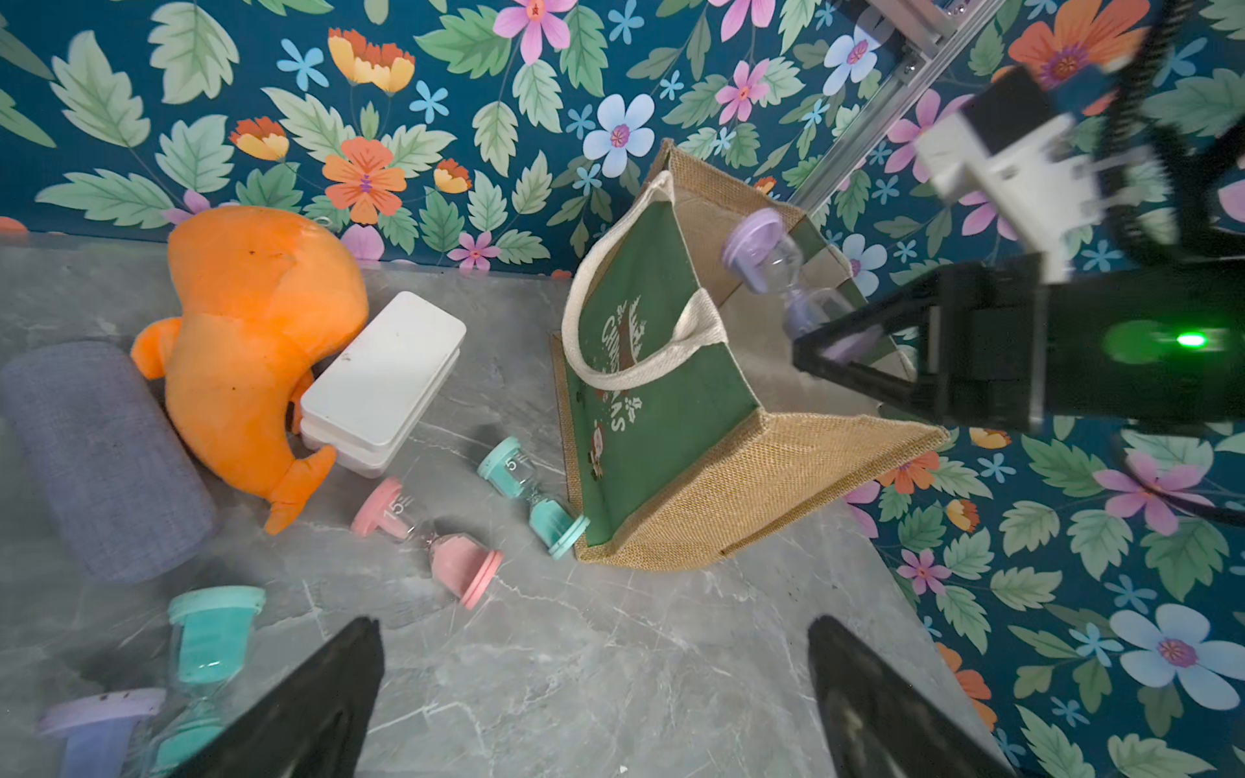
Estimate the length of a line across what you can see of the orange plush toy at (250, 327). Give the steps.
Actual size ≈ 17.9 cm
Opposite edges: (217, 473), (277, 210)
Apparent size = sqrt((277 - 217)^2 + (473 - 210)^2) = 270 px
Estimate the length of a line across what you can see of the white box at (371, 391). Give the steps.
Actual size ≈ 13.7 cm
Opposite edges: (335, 447), (429, 302)
Apparent size = sqrt((429 - 335)^2 + (447 - 302)^2) = 173 px
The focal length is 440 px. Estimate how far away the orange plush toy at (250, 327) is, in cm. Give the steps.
Depth = focal length * actual size / apparent size = 440 * 17.9 / 270 = 29.2 cm
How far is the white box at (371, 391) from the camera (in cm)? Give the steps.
Depth = focal length * actual size / apparent size = 440 * 13.7 / 173 = 34.8 cm
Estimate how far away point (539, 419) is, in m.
0.453
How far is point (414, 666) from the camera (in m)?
0.297
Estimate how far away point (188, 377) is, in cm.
27.8
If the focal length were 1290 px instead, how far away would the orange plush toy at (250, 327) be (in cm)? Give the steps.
Depth = focal length * actual size / apparent size = 1290 * 17.9 / 270 = 85.5 cm
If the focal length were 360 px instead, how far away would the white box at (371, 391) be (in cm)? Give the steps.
Depth = focal length * actual size / apparent size = 360 * 13.7 / 173 = 28.5 cm
